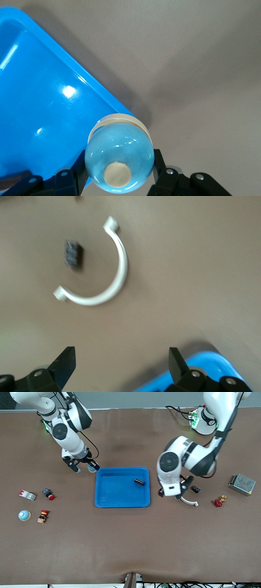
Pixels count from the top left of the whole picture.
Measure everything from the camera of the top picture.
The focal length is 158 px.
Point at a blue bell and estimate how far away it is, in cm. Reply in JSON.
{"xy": [120, 157], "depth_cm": 11.2}
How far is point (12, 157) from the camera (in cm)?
30.1
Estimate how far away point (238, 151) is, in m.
0.262
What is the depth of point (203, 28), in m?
0.215
